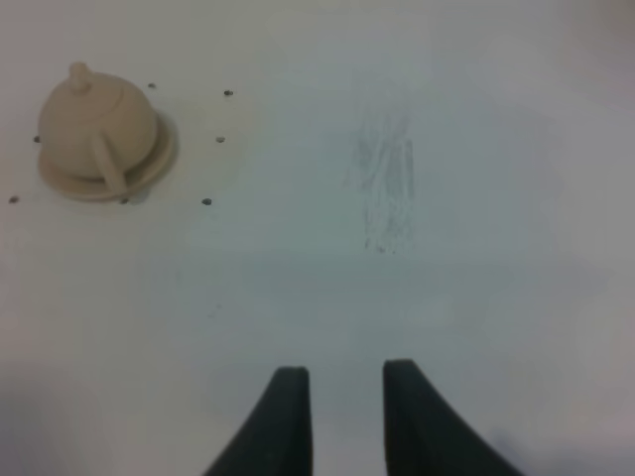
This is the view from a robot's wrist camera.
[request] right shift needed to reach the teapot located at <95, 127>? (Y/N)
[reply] N.
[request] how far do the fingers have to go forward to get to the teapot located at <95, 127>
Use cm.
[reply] 34.9
